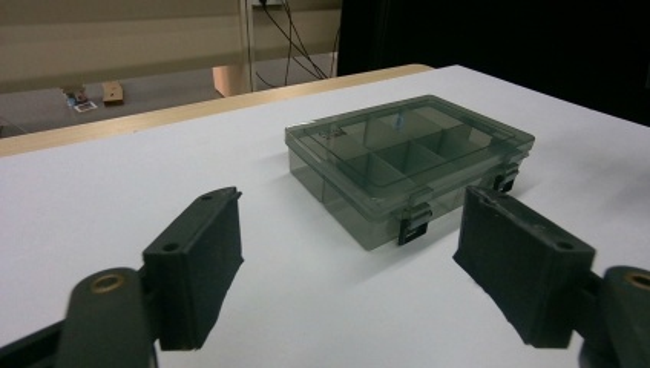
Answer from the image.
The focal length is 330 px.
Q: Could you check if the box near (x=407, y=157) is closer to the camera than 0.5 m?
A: Yes.
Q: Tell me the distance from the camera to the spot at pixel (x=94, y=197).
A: 0.286 m.
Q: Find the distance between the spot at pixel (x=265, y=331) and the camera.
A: 0.197 m.
